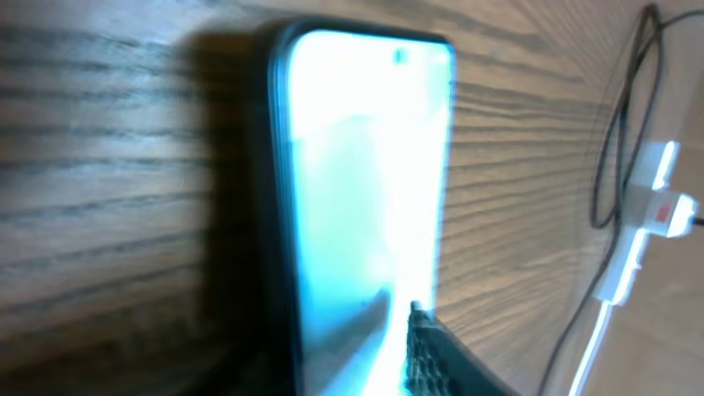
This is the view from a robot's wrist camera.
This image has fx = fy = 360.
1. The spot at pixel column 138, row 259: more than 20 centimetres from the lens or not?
no
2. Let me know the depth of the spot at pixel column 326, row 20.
8.2 centimetres
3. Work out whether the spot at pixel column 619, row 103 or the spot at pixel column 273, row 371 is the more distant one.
the spot at pixel column 619, row 103
